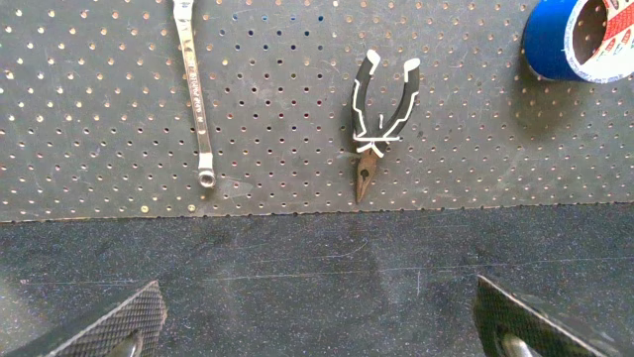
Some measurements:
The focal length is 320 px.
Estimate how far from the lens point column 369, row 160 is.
The camera is 13.7 in from point column 369, row 160.

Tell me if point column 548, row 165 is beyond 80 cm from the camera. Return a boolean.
false

